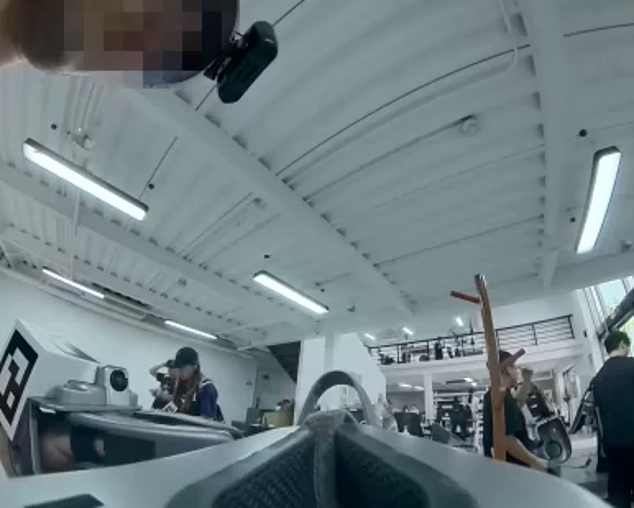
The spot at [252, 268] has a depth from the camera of 332.7 cm.
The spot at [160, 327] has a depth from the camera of 480.8 cm.
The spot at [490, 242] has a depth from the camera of 235.0 cm.
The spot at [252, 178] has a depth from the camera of 189.4 cm.
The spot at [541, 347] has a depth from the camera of 464.1 cm.
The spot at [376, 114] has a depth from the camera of 151.0 cm.
